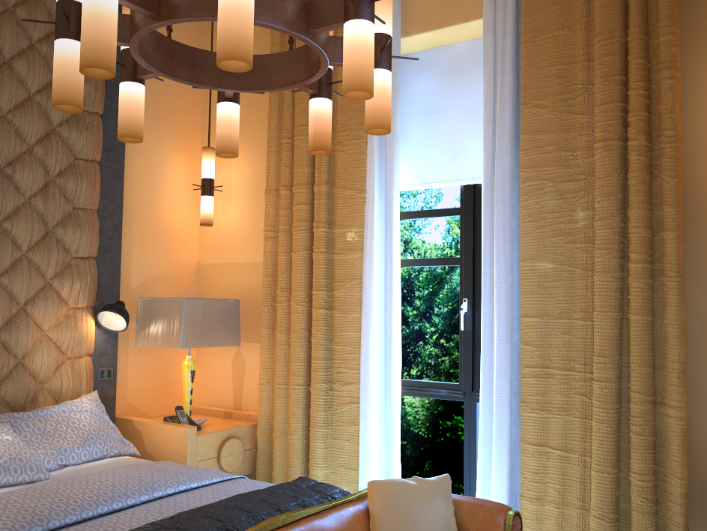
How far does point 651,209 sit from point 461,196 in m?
1.21

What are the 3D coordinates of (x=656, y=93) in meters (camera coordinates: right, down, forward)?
(1.39, -0.79, 3.05)

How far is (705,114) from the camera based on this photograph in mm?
3064

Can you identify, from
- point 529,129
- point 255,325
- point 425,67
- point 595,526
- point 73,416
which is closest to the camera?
point 595,526

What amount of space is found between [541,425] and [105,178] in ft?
9.58

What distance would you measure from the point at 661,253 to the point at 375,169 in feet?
5.28

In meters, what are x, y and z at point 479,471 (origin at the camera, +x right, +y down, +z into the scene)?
(0.66, 1.07, 3.44)

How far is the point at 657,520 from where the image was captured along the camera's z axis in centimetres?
293

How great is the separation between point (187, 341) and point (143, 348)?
2.15 ft

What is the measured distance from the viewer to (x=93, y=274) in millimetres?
3976

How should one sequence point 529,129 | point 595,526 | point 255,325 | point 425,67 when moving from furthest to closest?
point 255,325 > point 425,67 > point 529,129 > point 595,526

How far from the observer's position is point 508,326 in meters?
3.35

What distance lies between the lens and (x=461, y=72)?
4.00 metres

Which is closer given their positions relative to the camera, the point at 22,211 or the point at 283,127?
the point at 22,211

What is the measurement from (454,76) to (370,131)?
2014 millimetres

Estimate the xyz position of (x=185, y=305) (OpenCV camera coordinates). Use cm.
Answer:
(-98, 23, 388)

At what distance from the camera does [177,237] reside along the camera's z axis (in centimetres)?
466

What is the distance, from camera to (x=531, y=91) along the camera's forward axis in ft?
11.1

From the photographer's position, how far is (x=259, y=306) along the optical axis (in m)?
4.46

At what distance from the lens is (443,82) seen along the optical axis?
13.3ft

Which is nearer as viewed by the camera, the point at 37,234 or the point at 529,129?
the point at 529,129

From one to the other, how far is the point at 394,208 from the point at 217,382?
71.8 inches

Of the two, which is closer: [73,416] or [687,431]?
[687,431]
